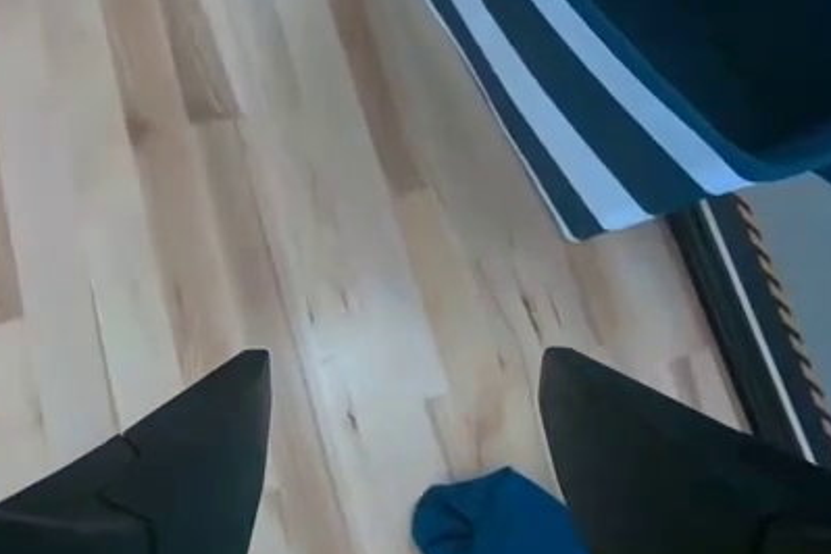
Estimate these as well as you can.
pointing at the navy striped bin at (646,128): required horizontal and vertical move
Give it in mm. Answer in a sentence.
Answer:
Getting the TCP in line with the navy striped bin takes 132 mm right and 1 mm up.
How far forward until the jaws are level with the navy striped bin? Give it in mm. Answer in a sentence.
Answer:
Along the gripper's pointing direction, the navy striped bin lies ahead of the fingertips by 224 mm.
